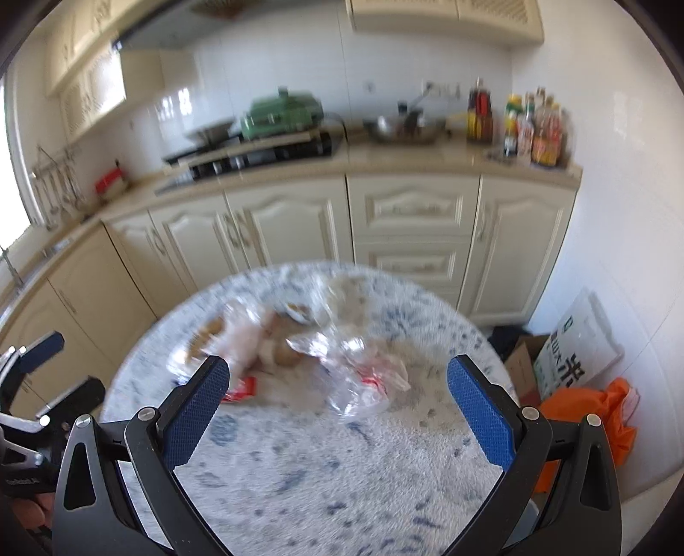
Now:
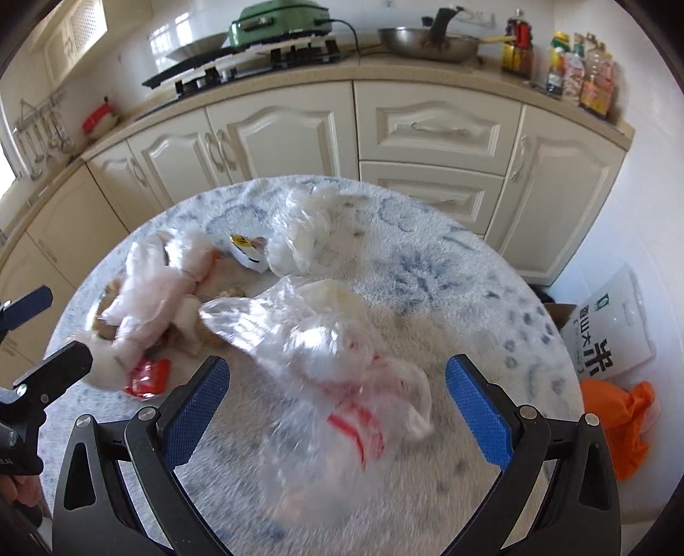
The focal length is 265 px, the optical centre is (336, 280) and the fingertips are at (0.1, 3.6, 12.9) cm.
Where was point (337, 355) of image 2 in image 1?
[364, 349]
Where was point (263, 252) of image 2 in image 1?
[309, 313]
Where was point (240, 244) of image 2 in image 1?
[293, 308]
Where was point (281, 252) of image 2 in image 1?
[320, 313]
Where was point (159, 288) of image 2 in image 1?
[250, 333]
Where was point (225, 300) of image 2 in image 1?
[299, 335]
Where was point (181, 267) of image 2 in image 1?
[259, 322]
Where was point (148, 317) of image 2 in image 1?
[247, 350]
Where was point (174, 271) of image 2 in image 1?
[256, 324]
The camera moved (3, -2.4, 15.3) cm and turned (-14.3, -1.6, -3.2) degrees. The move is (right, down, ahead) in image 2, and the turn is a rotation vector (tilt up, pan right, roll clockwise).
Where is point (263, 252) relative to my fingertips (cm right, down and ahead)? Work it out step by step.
Match in image 1: (309, 313)
Lens distortion: small
Corrected for the turn = (309, 313) rotated by (14.3, 1.6, 3.2) degrees = (317, 245)
Disparity in x = 317 - 263 = 54 px
Pixels from centre = 317 - 336 = -19 px
Depth = (focal length * move right - pixels from centre * move ahead) / disparity = (265 * 3 - (-19) * 15.3) / 54 = (795 - (-290.7)) / 54 = 1085.7 / 54 = 20.1 cm
Right of the camera = (x - centre x) * depth / focal length = (263 - 336) * 20.1 / 265 = -5.5 cm
Down from the camera = (y - centre y) * depth / focal length = (252 - 280) * 20.1 / 265 = -2.1 cm
From the fingertips = (right, down, depth) - fingertips = (-5.5, -2.1, 20.1) - (0.1, 3.6, 12.9) = (-5.6, -5.7, 7.2) cm
Would closing now pinch that exact spot? no
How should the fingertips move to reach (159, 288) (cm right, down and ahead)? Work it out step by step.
Match in image 1: (250, 333)
Lens distortion: too large to triangulate
Depth ~ 15.9 cm
Right of the camera ~ -12.6 cm
Down from the camera ~ 0.5 cm
From the fingertips = (right, down, depth) - fingertips = (-12.6, 0.5, 15.9) - (0.1, 3.6, 12.9) = (-12.7, -3.1, 3.0) cm
Would closing now pinch that exact spot? no
